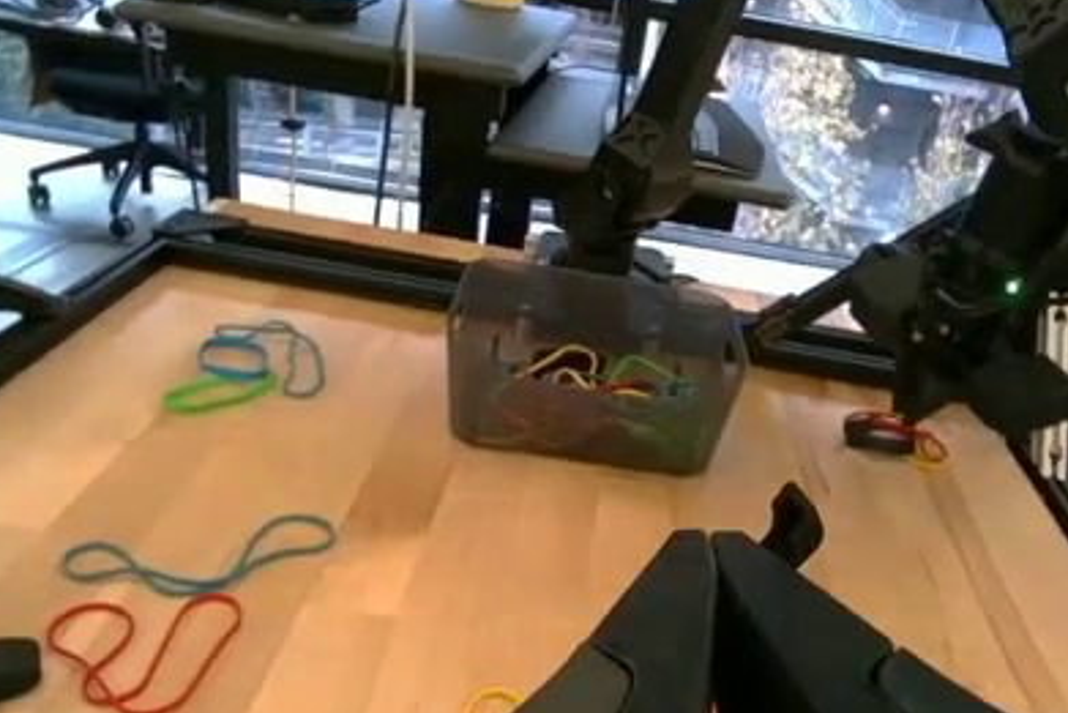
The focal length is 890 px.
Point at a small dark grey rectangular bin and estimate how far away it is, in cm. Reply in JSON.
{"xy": [629, 411], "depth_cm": 56.5}
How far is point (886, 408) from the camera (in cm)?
72.9
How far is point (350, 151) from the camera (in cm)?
302.8
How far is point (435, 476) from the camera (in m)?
0.543
